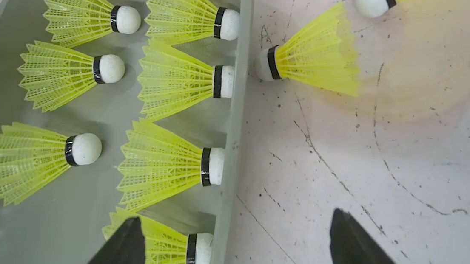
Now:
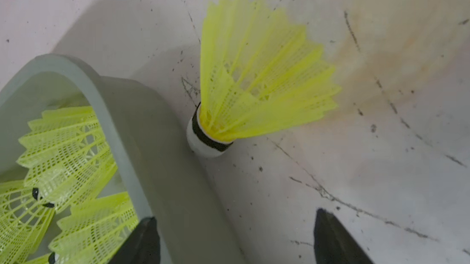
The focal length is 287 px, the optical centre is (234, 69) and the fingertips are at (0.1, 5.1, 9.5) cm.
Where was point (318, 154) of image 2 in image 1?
[320, 119]
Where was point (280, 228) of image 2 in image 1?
[268, 142]
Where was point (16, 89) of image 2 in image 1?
out of view
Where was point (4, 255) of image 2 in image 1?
[61, 32]
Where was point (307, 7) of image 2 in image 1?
[366, 46]
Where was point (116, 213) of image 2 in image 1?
[193, 71]
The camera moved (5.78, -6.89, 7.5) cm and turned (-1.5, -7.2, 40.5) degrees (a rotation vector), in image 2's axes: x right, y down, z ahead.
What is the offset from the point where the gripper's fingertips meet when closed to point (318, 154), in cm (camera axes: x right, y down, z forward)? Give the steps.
Match in image 1: (320, 119)
Lens distortion: small
Corrected for the turn = (320, 119) rotated by (1.5, 7.2, -40.5) degrees = (368, 31)
Disparity in y = 31 - 154 = -123 px
Pixels from centre = 31 - 69 = -38 px
Depth = (focal length × move down - pixels from centre × move ahead) / disparity = (287 × (-6.89) - (-38) × 7.5) / (-123) = (-1977.43 - (-285)) / (-123) = -1692.43 / (-123) = 13.8 cm
Right of the camera ≈ 4.1 cm
Down from the camera ≈ 3.8 cm
Offset = (right, down, depth) - fingertips = (4.1, 3.8, 13.8) - (0.1, 5.1, 9.5) = (4.0, -1.3, 4.3) cm
Would the fingertips close on that exact spot? no
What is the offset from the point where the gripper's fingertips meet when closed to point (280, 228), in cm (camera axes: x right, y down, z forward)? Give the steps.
Match in image 1: (268, 142)
Lens distortion: small
Corrected for the turn = (268, 142) rotated by (1.5, 7.2, -40.5) degrees = (340, 84)
Disparity in y = 84 - 228 = -144 px
Pixels from centre = 84 - 69 = 15 px
Depth = (focal length × move down - pixels from centre × move ahead) / disparity = (287 × (-6.89) - 15 × 7.5) / (-144) = (-1977.43 - 112.5) / (-144) = -2089.93 / (-144) = 14.5 cm
Right of the camera ≈ 2.3 cm
Down from the camera ≈ 7.6 cm
Offset = (right, down, depth) - fingertips = (2.3, 7.6, 14.5) - (0.1, 5.1, 9.5) = (2.2, 2.5, 5.0) cm
Would the fingertips close on that exact spot? no
